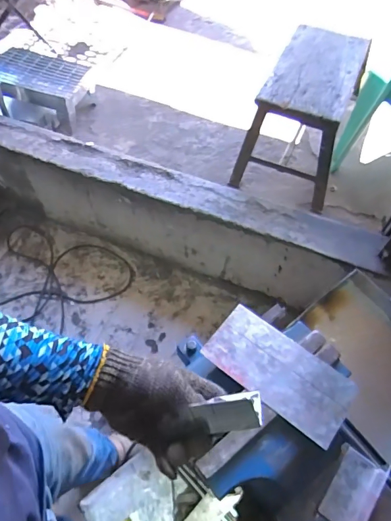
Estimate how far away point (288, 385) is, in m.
0.56
